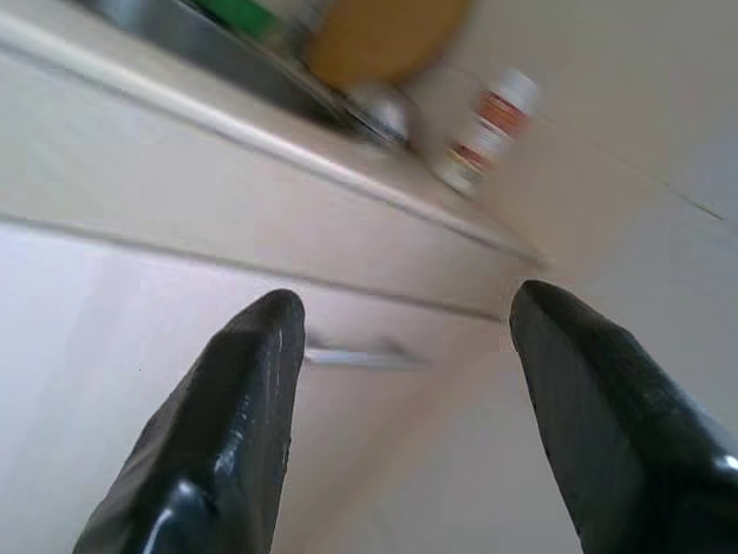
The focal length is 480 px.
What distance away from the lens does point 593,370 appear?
0.226 ft

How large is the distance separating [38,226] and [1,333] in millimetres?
77

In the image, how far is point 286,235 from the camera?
31.0 centimetres

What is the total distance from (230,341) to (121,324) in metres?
0.261

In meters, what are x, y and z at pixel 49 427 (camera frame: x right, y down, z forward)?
(-0.216, 0.101, 0.322)

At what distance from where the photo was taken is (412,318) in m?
0.444

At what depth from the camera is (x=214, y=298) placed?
1.037ft

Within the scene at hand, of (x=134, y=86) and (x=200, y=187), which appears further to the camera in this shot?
(x=200, y=187)

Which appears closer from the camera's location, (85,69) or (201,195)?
(85,69)

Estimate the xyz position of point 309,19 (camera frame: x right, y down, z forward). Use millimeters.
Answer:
(-103, -450, 829)

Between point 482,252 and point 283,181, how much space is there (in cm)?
21.8

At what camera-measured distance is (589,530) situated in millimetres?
69

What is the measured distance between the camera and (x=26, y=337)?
271 mm

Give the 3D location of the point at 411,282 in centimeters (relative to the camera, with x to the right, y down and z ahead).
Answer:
(3.6, 0.5, 41.0)

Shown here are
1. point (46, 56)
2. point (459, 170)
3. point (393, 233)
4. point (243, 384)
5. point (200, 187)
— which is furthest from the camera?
point (459, 170)

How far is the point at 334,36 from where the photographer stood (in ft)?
2.603

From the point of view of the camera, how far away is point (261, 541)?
2.58 inches

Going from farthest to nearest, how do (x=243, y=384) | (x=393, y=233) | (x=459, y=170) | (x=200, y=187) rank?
(x=459, y=170) > (x=393, y=233) > (x=200, y=187) > (x=243, y=384)

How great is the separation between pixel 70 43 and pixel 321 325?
250mm

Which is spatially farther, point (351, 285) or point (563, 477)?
point (351, 285)

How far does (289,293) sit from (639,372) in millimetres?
64

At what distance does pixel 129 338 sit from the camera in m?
0.306

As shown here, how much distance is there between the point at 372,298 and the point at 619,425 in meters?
0.336
